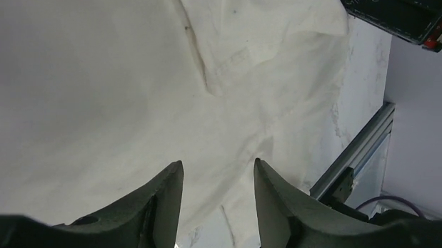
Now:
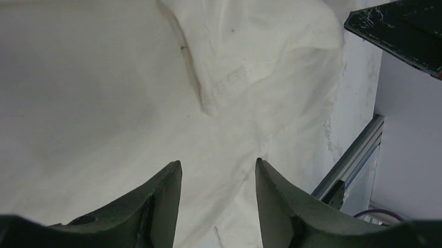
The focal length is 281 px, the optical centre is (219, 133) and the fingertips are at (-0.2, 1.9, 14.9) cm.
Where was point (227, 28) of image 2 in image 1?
[229, 9]
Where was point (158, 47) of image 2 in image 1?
[163, 27]
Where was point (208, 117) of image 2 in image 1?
[212, 97]
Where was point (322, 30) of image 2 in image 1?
[325, 12]
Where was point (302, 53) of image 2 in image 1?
[306, 37]
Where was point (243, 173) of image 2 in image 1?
[248, 154]
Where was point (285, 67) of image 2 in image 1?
[290, 50]
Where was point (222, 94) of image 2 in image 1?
[226, 75]
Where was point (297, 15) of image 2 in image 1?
out of view
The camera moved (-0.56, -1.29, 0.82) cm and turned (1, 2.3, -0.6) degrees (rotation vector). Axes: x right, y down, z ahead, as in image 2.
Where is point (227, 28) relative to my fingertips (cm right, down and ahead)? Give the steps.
In image 1: (229, 9)
Lens distortion: small, but the parallax is too slight for a reliable depth
Depth by eye ≈ 20.4 cm
Right of the camera = (x - centre x) * depth / focal length = (227 - 219) * 20.4 / 281 = 0.6 cm
Down from the camera = (y - centre y) * depth / focal length = (28 - 133) * 20.4 / 281 = -7.6 cm
From the fingertips = (right, down, depth) - fingertips = (0.6, -7.6, 20.4) - (-0.2, 1.9, 14.9) = (0.8, -9.5, 5.5) cm
Is that point where the fingertips would close? no
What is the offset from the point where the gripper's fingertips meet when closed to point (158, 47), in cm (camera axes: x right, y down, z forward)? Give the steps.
In image 1: (163, 27)
Lens distortion: small
With the camera's turn undone = (163, 27) rotated by (-1, -2.3, 0.6) degrees = (153, 31)
Disparity in y = 31 - 47 = -16 px
Pixels from centre = 31 - 133 = -102 px
Depth = (focal length * move down - pixels from centre * move ahead) / disparity = (281 * (-1.29) - (-102) * 0.82) / (-16) = (-362.49 - (-83.64)) / (-16) = -278.85 / (-16) = 17.4 cm
Right of the camera = (x - centre x) * depth / focal length = (158 - 219) * 17.4 / 281 = -3.8 cm
Down from the camera = (y - centre y) * depth / focal length = (47 - 133) * 17.4 / 281 = -5.3 cm
From the fingertips = (right, down, depth) - fingertips = (-3.8, -5.3, 17.4) - (-0.2, 1.9, 14.9) = (-3.6, -7.2, 2.5) cm
Is that point where the fingertips would close? no
